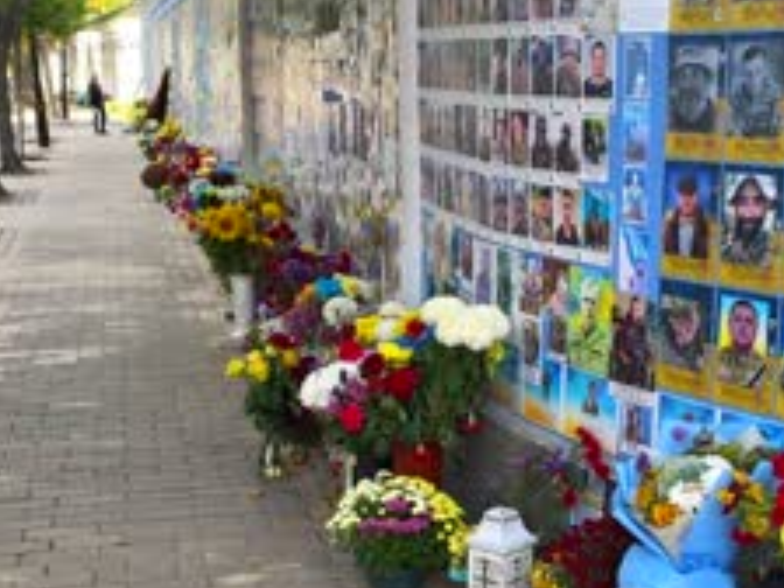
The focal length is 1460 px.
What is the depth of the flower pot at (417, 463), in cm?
641.4
